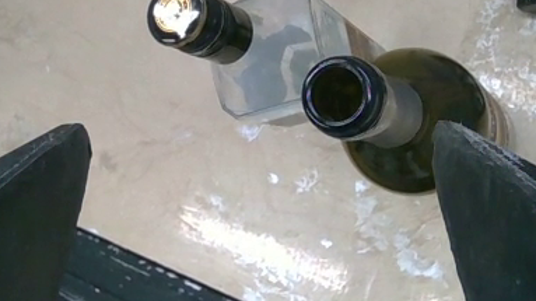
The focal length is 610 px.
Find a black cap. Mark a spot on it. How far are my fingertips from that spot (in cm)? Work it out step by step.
Where the fingertips would meet: pixel (254, 168), depth ≈ 14.8 cm
Black cap: pixel (216, 32), depth ≈ 26.4 cm
Ahead = object depth − fingertip depth = 26.4 − 14.8 = 11.6 cm
Right of the fingertips ≈ -1.8 cm
Down from the fingertips ≈ -3.8 cm
Total distance = √(ahead² + right² + down²) = √(11.6² + (-1.8)² + (-3.8)²) = 12.3 cm
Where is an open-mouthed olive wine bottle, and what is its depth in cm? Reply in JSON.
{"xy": [356, 101], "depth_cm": 20.6}
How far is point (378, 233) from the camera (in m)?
0.48
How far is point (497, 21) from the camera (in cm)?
46.6
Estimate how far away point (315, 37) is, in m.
0.33
